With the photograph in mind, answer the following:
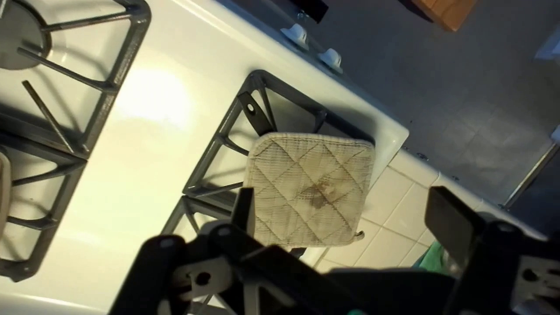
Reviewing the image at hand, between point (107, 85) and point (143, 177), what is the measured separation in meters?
0.146

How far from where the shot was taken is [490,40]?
160.6 cm

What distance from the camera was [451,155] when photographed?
1837mm

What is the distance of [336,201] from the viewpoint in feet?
1.610

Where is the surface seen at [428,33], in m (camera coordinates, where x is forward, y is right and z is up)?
(1.515, 0.690, 0.598)

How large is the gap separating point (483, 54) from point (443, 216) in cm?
185.0

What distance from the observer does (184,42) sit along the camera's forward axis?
0.429 m

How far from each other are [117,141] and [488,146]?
2.019 m

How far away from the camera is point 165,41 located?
422 millimetres

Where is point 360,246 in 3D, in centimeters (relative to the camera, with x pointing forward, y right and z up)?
(66.5, 16.3, -18.0)

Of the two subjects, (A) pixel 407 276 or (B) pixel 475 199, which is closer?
(A) pixel 407 276

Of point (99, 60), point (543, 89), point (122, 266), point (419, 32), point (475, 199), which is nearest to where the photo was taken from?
point (99, 60)

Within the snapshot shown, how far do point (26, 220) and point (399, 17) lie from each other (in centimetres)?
152.7

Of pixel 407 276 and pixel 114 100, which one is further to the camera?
pixel 114 100

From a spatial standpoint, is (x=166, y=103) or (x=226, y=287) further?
(x=166, y=103)

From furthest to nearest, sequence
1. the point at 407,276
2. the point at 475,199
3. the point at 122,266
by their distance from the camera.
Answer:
the point at 475,199 → the point at 122,266 → the point at 407,276

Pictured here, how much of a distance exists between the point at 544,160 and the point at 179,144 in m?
2.346

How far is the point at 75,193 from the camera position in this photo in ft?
1.562

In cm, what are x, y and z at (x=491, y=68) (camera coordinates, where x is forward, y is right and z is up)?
(167.3, 109.0, 47.6)

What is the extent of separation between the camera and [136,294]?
8.5 centimetres

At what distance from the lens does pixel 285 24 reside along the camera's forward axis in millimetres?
553

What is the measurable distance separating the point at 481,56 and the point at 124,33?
5.772ft

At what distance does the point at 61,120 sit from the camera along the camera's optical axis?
1.423ft
